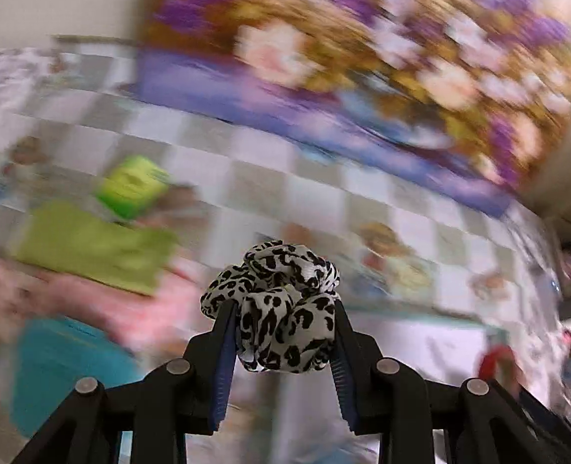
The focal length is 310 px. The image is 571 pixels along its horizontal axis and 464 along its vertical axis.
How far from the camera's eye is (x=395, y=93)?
0.308 meters

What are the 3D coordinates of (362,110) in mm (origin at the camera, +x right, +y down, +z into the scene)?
(91, -140, 328)

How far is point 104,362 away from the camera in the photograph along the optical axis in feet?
0.456

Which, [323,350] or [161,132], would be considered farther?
[161,132]

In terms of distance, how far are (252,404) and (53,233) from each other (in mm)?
242

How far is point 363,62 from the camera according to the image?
0.936 ft

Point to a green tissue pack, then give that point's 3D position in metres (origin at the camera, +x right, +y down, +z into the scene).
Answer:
[133, 186], at (-0.139, -0.042, 0.254)

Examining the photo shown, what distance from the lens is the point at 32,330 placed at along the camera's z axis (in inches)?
5.14

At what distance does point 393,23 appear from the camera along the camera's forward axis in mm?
249

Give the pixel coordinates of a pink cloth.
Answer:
(81, 298)

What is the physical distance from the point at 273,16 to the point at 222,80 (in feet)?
0.304

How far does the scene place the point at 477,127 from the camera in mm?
325

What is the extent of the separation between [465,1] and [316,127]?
0.240m

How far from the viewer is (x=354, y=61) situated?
285 millimetres

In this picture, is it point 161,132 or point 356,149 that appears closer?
point 161,132

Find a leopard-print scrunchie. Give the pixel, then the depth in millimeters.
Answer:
(275, 303), 114 millimeters

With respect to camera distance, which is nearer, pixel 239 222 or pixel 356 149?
pixel 239 222

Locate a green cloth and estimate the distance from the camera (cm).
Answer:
(91, 245), 24.0 cm

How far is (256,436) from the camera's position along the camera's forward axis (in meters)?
0.217

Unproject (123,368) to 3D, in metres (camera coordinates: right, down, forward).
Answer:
(-0.091, 0.078, 0.144)

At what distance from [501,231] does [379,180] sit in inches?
10.12
